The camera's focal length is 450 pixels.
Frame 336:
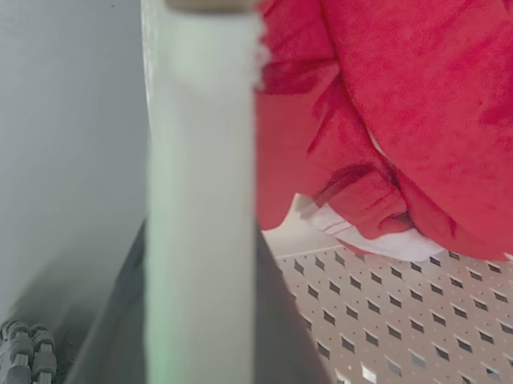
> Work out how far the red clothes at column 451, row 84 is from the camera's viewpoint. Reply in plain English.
It's 20.5 cm away.
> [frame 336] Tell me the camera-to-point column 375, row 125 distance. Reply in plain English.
Close to 21.2 cm.
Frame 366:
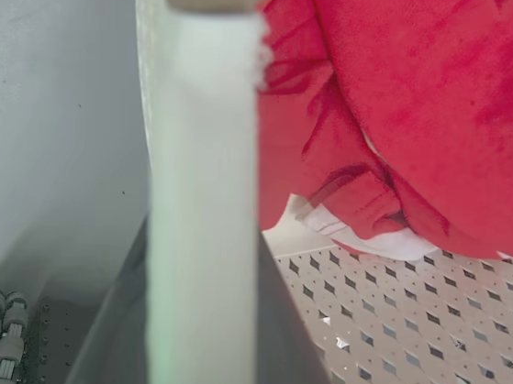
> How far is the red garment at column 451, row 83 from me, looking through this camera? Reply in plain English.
Approximately 20.6 cm.
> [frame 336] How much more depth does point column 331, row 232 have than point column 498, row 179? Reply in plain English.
I'd say 4.2 cm.
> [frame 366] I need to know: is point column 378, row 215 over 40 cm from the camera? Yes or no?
no
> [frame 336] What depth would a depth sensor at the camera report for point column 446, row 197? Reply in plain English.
It's about 22.4 cm away.
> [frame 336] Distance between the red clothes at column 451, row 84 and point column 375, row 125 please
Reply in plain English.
That's roughly 3.6 cm.
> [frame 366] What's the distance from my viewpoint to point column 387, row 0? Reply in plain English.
Close to 18.4 cm.
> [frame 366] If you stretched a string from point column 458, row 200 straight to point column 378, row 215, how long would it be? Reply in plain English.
Close to 3.8 cm.
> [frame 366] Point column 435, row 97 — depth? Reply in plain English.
20.8 cm or so.
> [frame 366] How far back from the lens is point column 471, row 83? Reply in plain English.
Roughly 20.7 cm.
